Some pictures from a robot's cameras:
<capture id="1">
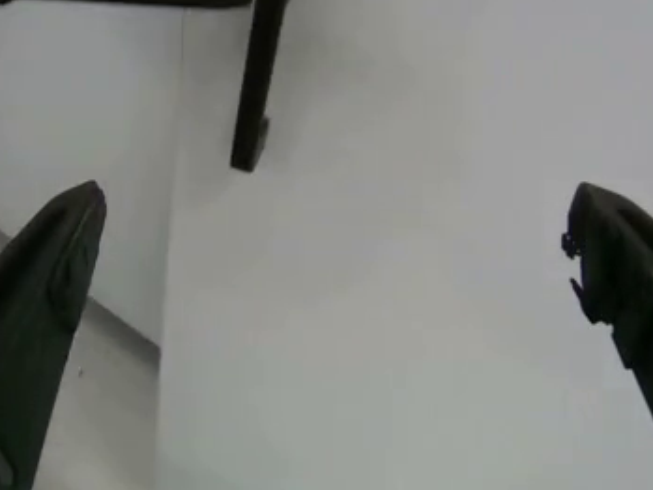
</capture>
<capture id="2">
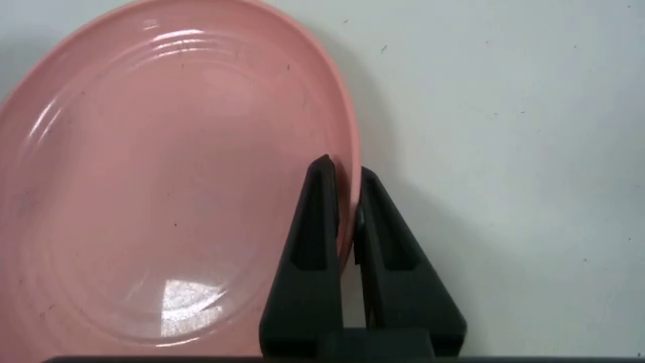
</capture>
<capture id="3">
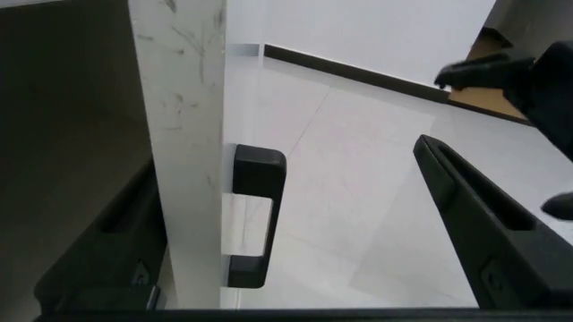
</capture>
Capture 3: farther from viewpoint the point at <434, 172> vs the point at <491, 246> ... point at <434, 172>
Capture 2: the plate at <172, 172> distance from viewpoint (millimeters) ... 163
